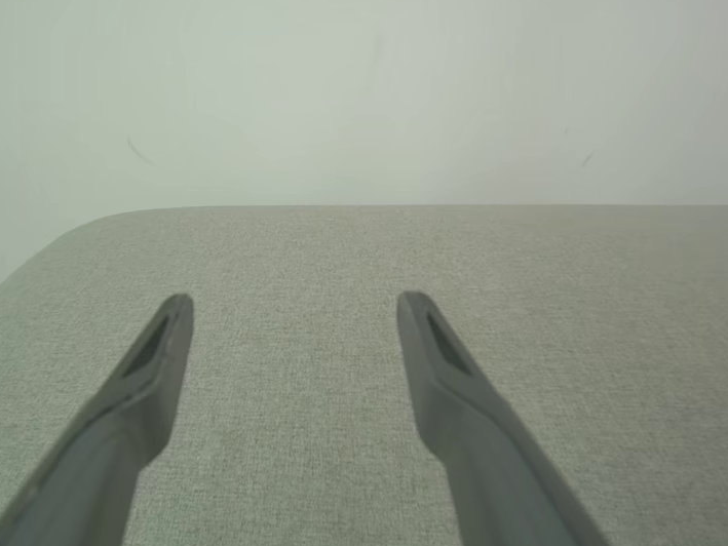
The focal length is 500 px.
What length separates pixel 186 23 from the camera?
577mm

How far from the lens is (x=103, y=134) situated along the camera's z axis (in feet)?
2.059

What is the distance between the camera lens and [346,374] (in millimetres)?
278

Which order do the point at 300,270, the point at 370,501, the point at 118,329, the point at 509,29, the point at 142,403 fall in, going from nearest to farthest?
the point at 142,403 < the point at 370,501 < the point at 118,329 < the point at 300,270 < the point at 509,29

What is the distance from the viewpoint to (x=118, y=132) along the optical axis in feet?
2.060

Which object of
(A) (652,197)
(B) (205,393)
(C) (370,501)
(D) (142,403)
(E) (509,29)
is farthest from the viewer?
(A) (652,197)

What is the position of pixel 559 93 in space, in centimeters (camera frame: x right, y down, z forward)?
(23.3, -21.7, 65.2)

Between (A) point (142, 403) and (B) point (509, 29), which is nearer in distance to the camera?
(A) point (142, 403)

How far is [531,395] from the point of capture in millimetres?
271

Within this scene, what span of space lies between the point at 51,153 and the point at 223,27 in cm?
29.2

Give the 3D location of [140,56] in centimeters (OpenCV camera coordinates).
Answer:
(-27.3, -26.7, 58.9)

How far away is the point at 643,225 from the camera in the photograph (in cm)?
47.8

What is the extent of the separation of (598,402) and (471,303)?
9.8cm

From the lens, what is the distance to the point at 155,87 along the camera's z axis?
607 mm

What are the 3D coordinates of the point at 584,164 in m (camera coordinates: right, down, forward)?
(0.282, -0.139, 0.697)

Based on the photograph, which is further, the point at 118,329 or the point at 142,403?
the point at 118,329

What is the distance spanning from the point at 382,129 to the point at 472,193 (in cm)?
15.2

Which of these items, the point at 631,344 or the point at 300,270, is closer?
the point at 631,344

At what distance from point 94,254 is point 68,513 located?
42.1cm

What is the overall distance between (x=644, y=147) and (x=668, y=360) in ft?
1.579

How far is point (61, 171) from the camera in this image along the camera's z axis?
0.646 metres

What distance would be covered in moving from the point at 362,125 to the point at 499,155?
0.594 ft

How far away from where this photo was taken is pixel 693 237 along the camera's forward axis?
0.452 m
